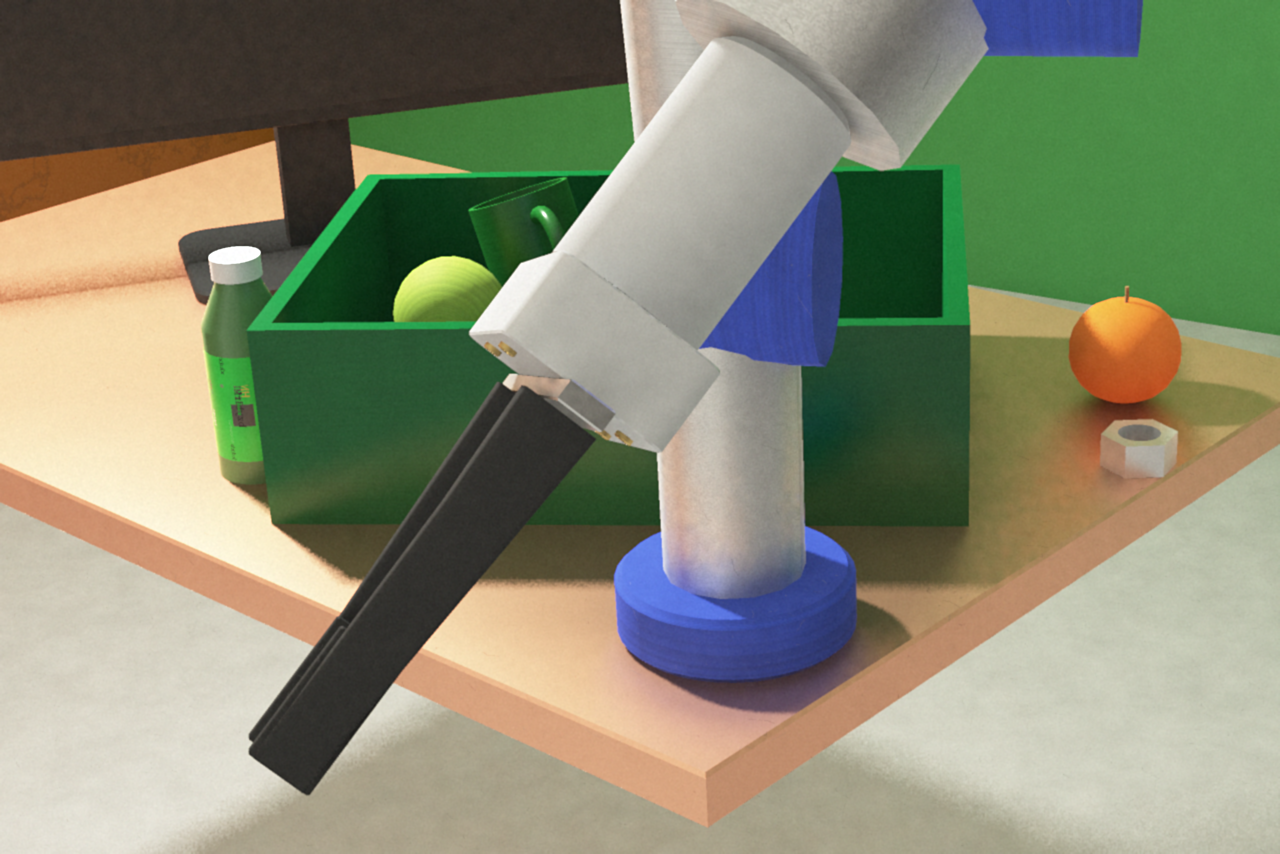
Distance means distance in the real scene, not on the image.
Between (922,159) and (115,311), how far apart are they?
8.270 feet

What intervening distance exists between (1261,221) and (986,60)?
1.796 feet

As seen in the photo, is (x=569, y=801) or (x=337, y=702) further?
(x=569, y=801)

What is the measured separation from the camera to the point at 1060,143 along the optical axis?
3.796 m

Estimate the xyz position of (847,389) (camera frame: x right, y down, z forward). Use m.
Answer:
(0.113, -0.020, 1.208)

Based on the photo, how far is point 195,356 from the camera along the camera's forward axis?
154.2 cm

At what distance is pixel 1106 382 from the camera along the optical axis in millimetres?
1356

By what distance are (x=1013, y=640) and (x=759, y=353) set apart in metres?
1.817

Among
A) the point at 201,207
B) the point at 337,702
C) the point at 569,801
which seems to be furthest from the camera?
the point at 569,801

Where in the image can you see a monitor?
(280, 84)

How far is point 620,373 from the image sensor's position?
1.707 feet

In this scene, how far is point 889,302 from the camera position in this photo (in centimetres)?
149.1

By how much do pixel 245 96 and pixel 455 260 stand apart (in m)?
0.403

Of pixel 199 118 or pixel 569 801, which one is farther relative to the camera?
pixel 569 801

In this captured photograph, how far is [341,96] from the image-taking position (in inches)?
66.30

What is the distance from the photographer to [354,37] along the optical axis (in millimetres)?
1670

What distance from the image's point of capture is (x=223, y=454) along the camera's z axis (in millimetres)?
1337

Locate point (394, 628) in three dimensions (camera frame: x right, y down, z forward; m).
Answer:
(-0.059, 0.049, 0.535)
